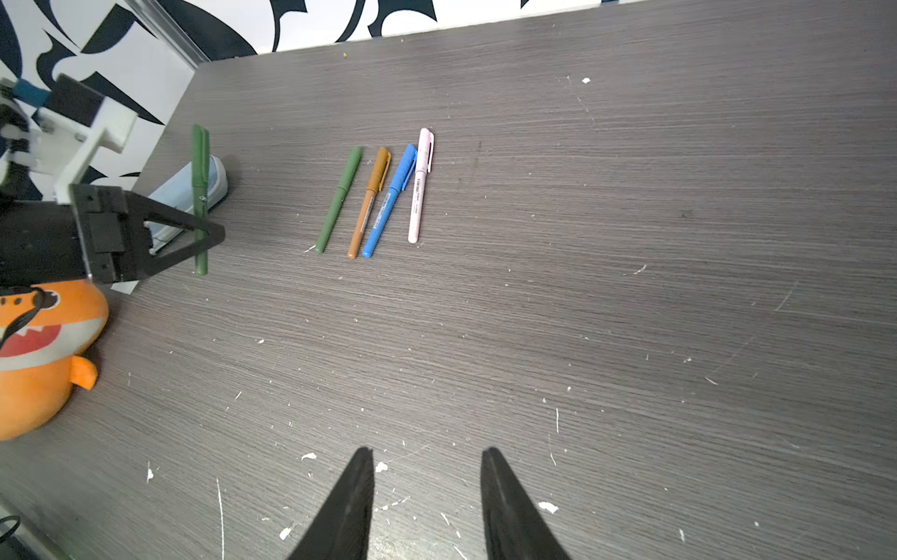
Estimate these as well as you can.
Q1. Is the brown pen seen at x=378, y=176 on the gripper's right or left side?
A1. Left, judging by the image.

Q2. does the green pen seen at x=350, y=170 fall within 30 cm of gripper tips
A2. Nope.

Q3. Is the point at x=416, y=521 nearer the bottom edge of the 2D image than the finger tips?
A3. Yep.

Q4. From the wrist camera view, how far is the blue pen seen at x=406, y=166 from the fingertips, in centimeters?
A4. About 33.1 cm straight-line.

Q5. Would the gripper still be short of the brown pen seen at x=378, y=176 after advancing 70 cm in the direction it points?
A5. Nope.

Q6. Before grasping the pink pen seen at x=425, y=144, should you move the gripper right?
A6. Nope.

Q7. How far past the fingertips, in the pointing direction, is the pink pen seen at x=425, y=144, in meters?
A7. 0.339 m or so.

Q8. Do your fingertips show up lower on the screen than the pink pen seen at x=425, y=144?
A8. Yep.

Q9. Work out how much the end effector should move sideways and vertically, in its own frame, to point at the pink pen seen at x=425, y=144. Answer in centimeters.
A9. Move the gripper 1.2 cm to the left and 5.8 cm up.

